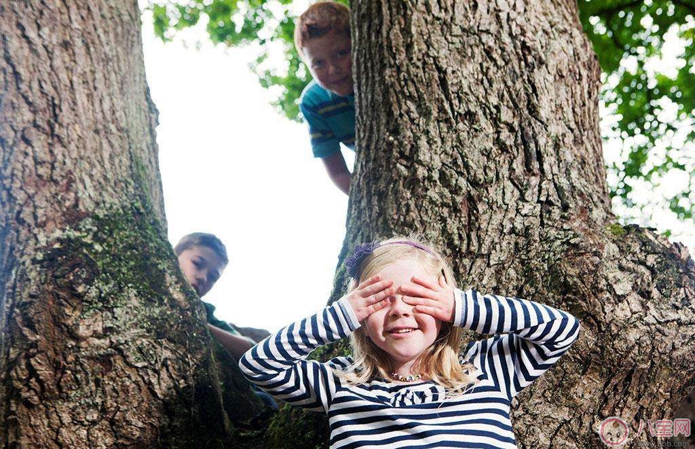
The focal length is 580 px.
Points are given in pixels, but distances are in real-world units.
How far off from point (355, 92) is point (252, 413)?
1.67 m

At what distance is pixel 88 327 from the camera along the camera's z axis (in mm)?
2221

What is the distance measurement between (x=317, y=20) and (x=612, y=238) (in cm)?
243

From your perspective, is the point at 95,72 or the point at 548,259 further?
the point at 95,72

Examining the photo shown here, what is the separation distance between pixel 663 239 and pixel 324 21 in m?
2.49

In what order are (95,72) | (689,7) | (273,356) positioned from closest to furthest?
(273,356), (95,72), (689,7)

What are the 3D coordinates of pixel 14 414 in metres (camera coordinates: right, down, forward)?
(-1.21, 0.69, 2.12)

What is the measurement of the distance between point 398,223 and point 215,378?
3.35 feet

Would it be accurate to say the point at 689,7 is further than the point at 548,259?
Yes

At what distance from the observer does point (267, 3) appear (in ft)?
24.3

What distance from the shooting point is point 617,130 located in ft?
22.9

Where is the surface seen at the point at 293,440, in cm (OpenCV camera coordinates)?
(-21, 83, 225)

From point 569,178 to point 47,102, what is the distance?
2257mm

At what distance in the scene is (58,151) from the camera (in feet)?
8.21

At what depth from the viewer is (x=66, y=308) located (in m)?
2.24

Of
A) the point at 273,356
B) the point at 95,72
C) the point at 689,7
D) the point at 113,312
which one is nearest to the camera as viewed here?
the point at 273,356

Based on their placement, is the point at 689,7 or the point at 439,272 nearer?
the point at 439,272

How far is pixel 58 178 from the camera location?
245cm

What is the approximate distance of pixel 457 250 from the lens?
2270mm

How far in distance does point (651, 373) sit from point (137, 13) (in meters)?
3.03

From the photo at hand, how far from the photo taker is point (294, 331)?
76.3 inches

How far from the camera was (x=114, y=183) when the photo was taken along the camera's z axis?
258 cm

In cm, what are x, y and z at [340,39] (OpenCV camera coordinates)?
(-5, -120, 378)
